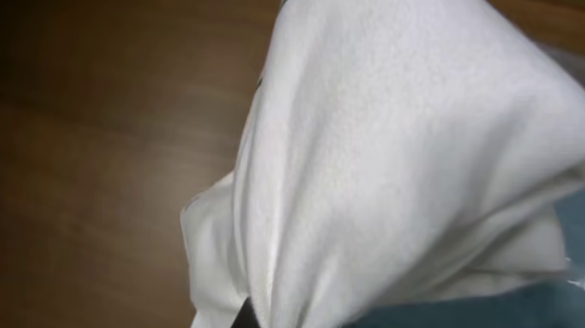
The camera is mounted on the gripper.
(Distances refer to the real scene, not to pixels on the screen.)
Straight-line distance, pixel (133, 30) to pixel (97, 256)? Answer: The distance is about 250 mm.
does pixel (25, 43) exceed 200 mm in distance from the camera
Write 1 for yes and 0 for no. Answer: 1
Determine whether pixel (133, 30) is positioned at a distance of less than 300 mm from the camera. Write 1 for yes and 0 for no. Answer: 0
From the camera, how far is pixel (211, 98)? Answer: Pixel (211, 98) sits about 411 mm away.
Calculate the distance from pixel (211, 98) to pixel (25, 43). Answer: Looks like 238 mm.
Estimate depth: pixel (29, 127). Answer: The camera is 424 mm from pixel (29, 127).
Camera-to-pixel (61, 66) range? Answer: The camera is 436 mm from pixel (61, 66).
